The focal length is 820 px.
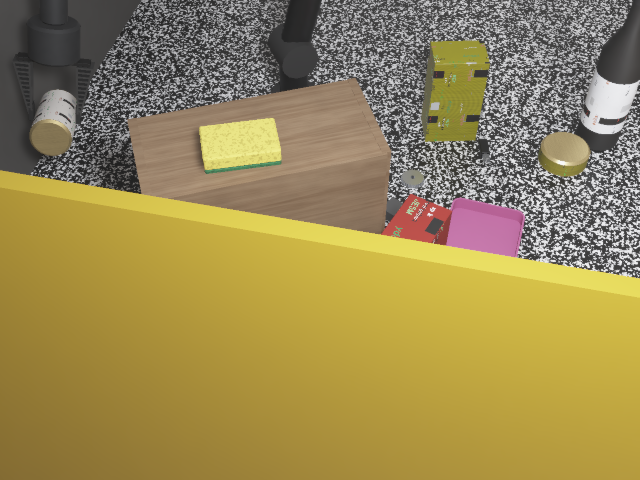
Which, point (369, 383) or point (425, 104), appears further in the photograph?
point (425, 104)

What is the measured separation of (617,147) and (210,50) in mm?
812

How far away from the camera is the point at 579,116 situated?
1533mm

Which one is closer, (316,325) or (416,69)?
(316,325)

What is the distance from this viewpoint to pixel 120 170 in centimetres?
144.3

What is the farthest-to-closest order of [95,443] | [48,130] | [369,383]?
1. [48,130]
2. [95,443]
3. [369,383]

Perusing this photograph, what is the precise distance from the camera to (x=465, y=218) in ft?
4.475

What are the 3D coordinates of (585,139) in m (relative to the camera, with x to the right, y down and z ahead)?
(0.476, -0.180, 1.470)

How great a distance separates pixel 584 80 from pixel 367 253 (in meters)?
1.075

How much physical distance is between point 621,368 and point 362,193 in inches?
17.92

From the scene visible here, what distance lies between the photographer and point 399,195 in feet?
4.601

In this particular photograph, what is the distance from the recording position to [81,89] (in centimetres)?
133.0

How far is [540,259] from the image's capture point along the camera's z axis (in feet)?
4.300

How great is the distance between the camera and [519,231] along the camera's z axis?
4.413 ft

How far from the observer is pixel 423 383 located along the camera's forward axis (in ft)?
2.718

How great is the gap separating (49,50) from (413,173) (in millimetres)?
627

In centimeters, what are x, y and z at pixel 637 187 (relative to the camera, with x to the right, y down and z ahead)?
(54.8, -9.1, 141.3)
